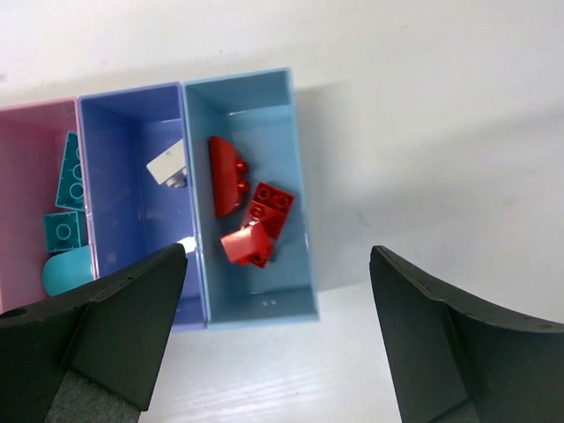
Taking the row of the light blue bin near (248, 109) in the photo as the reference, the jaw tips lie below it.
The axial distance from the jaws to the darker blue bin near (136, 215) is 10 cm.
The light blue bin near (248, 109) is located 18 cm from the end effector's fingertips.
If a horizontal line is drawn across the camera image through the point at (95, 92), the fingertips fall below it.
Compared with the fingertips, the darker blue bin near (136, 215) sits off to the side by 12 cm to the left.
